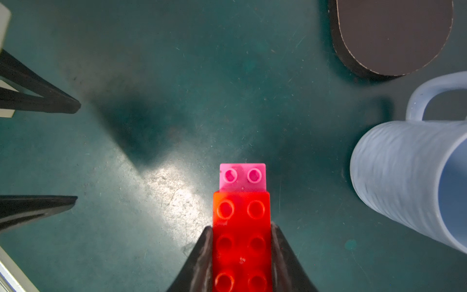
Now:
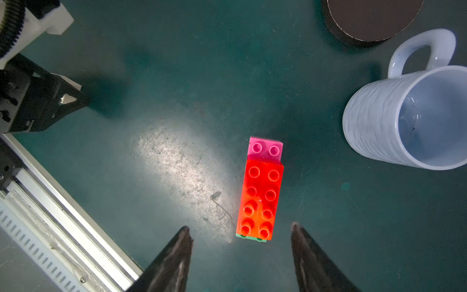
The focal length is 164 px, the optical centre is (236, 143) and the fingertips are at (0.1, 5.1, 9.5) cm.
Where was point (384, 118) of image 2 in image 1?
[415, 180]
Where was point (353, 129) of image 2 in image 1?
[365, 179]
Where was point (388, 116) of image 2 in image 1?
[423, 178]
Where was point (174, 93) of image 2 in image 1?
[144, 114]
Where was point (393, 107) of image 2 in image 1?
[430, 168]
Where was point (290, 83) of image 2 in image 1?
[288, 114]
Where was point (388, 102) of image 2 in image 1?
[421, 159]
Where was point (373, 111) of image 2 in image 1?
[397, 165]
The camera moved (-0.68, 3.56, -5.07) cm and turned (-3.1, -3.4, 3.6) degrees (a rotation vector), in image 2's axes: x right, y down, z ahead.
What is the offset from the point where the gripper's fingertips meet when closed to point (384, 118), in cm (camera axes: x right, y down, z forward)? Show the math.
Match in image 1: (415, 180)
Lens distortion: small
Without the rotation = (415, 180) rotated by (3.1, 3.4, -3.6) degrees = (438, 161)
Shift in x = 438 − 384 = 54 px
Pixels from centre = 438 − 236 = 202 px
Depth = (focal length × move right − pixels from centre × move ahead) ÷ shift = (164 × (-0.68) − 202 × (-5.07)) ÷ 54 = (-111.52 − (-1024.14)) ÷ 54 = 912.62 ÷ 54 = 16.9 cm
Right of the camera ≈ 15.3 cm
Down from the camera ≈ -2.4 cm
Offset = (right, down, depth) − fingertips = (15.3, -2.4, 16.9) − (0.1, 5.1, 9.5) = (15.2, -7.5, 7.4) cm
Between the fingers? no
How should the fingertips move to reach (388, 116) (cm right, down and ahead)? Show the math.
Match in image 1: (423, 178)
Lens distortion: small
Without the rotation = (423, 178) rotated by (3.1, 3.4, -3.6) degrees = (447, 158)
Shift in x = 447 − 388 = 59 px
Pixels from centre = 447 − 236 = 211 px
Depth = (focal length × move right − pixels from centre × move ahead) ÷ shift = (164 × (-0.68) − 211 × (-5.07)) ÷ 59 = (-111.52 − (-1069.77)) ÷ 59 = 958.25 ÷ 59 = 16.2 cm
Right of the camera ≈ 15.1 cm
Down from the camera ≈ -2.5 cm
Offset = (right, down, depth) − fingertips = (15.1, -2.5, 16.2) − (0.1, 5.1, 9.5) = (15.0, -7.6, 6.7) cm
Between the fingers? no
